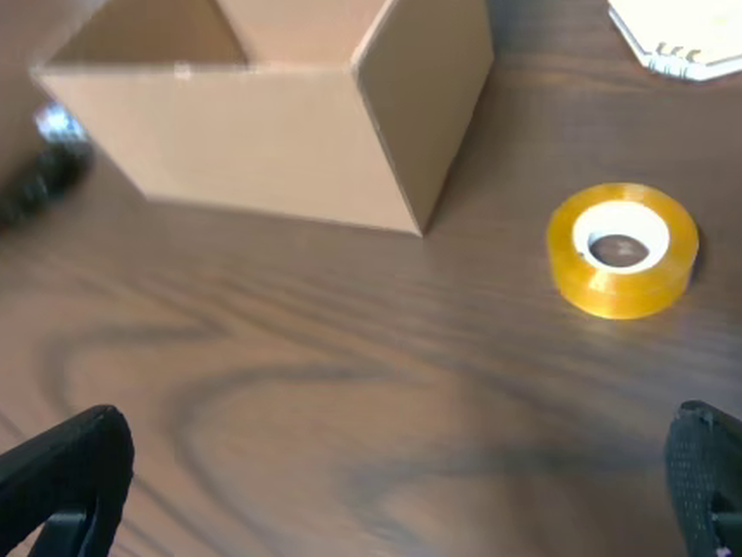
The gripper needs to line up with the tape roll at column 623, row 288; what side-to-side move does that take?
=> right: 8.7 centimetres
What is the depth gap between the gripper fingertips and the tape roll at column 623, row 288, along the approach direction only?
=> ~11.2 centimetres
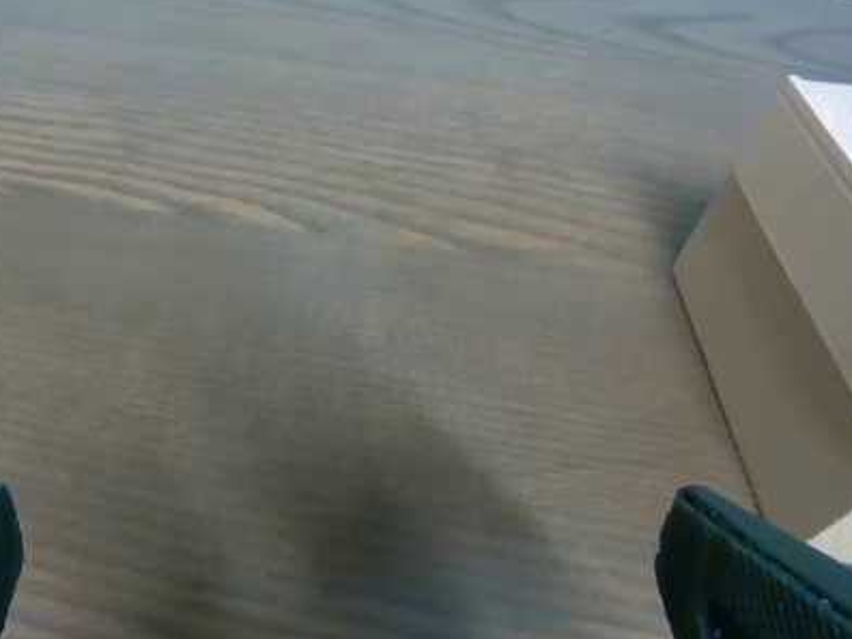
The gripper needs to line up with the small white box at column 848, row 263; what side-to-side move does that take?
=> right: 15.2 centimetres
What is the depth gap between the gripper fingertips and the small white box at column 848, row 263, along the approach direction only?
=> ~11.5 centimetres
